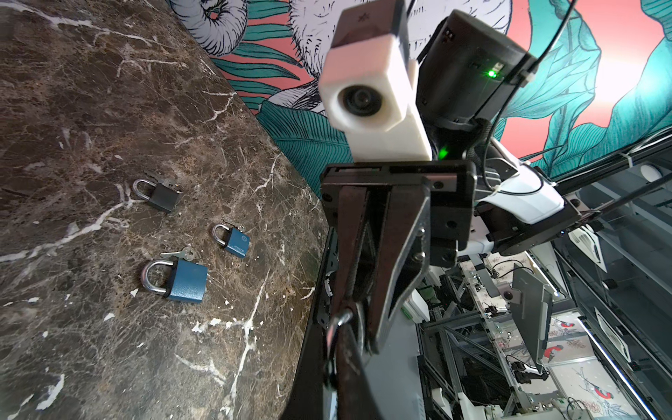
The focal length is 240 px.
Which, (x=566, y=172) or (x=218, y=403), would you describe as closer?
(x=218, y=403)

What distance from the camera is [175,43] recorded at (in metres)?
0.49

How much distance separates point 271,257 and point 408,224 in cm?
36.6

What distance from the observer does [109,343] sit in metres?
0.22

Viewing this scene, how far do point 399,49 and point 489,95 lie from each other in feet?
0.37

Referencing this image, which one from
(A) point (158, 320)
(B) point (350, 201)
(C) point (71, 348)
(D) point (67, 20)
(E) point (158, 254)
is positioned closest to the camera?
(B) point (350, 201)

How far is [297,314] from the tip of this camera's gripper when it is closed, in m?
0.38

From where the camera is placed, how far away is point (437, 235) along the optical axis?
0.544ft

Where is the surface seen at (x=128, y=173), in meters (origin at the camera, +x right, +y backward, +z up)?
(-0.259, -0.304, 0.035)

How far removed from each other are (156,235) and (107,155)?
0.11 m

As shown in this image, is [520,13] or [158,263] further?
[520,13]

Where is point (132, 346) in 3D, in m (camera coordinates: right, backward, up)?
(-0.197, -0.236, -0.136)

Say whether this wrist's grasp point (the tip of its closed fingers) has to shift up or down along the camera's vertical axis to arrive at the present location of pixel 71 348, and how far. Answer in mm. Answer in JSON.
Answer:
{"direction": "down", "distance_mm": 68}

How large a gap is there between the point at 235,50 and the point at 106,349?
64.4cm

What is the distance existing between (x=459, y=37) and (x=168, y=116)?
42.9cm

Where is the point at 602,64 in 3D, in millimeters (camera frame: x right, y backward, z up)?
(602, -518, 283)

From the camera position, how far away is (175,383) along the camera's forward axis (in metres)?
0.25

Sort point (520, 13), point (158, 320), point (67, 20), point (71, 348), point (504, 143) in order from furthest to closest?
point (504, 143) > point (520, 13) > point (67, 20) > point (158, 320) > point (71, 348)

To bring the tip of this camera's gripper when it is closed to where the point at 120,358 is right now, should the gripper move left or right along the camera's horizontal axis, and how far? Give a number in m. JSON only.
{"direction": "left", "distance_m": 0.199}

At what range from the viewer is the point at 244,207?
44.5 cm

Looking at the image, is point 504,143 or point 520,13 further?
point 504,143

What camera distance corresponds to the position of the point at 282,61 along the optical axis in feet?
2.03

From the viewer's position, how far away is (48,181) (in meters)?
0.24

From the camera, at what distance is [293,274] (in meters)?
0.47

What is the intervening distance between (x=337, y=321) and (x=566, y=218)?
0.40 meters

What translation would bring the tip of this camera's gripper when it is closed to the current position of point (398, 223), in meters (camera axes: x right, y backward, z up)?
(0.038, -0.033, 0.040)

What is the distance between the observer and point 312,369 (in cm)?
6.9
